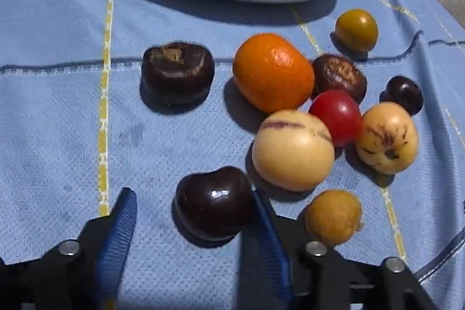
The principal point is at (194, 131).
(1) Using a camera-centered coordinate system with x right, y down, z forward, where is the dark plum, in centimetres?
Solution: (0.9, 2.9, 10.5)
